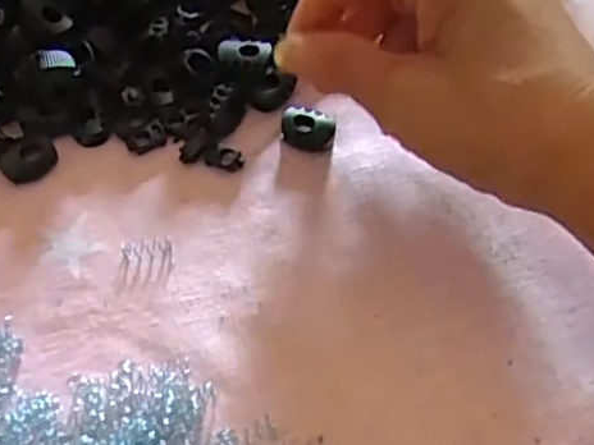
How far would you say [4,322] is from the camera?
286 mm

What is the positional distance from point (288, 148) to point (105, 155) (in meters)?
0.073

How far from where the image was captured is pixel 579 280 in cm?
30.0

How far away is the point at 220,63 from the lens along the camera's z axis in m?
0.312

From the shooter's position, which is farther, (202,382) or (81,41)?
(81,41)

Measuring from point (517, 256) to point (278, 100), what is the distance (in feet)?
0.370

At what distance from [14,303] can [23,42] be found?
10.2 cm

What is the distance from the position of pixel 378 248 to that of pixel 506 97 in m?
0.088

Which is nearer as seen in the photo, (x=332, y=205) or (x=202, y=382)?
(x=202, y=382)

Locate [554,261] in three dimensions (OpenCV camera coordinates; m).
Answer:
(0.099, 0.015, 0.303)

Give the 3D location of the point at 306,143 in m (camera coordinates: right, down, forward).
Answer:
(0.004, -0.031, 0.312)

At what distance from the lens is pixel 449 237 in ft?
1.006

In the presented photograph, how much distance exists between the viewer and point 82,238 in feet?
0.986

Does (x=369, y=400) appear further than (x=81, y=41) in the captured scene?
No

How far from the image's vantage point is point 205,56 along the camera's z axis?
0.309 meters

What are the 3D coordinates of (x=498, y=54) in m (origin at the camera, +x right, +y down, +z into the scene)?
(0.060, -0.050, 0.236)

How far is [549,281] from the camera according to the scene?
11.85 inches

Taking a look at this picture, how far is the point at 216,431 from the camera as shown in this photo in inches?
10.72

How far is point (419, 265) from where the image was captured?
0.302m

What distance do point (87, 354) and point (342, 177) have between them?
118mm

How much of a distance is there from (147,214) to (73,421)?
3.23 inches
